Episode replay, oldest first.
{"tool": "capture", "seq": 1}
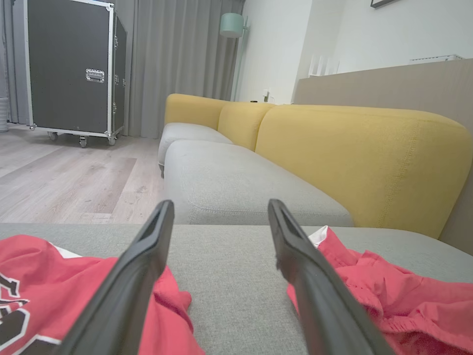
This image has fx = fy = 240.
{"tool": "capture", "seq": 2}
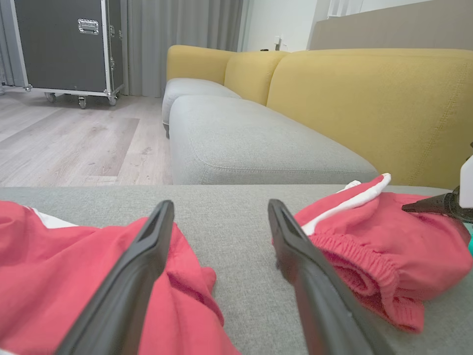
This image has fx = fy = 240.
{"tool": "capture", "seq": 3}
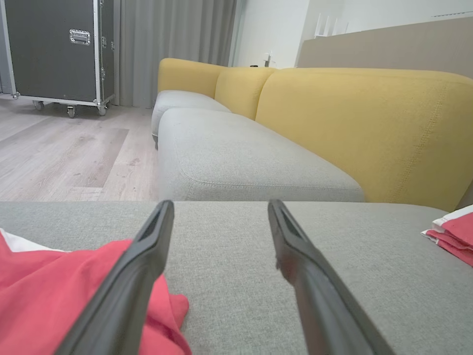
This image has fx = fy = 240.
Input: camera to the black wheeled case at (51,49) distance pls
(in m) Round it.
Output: 1.9
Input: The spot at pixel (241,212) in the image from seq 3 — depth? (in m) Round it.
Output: 0.4
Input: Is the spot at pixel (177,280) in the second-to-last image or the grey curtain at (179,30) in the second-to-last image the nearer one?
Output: spot at pixel (177,280) in the second-to-last image
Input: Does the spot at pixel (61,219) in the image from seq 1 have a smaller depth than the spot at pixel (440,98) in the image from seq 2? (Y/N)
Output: N
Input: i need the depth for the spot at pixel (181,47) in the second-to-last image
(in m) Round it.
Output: 2.5
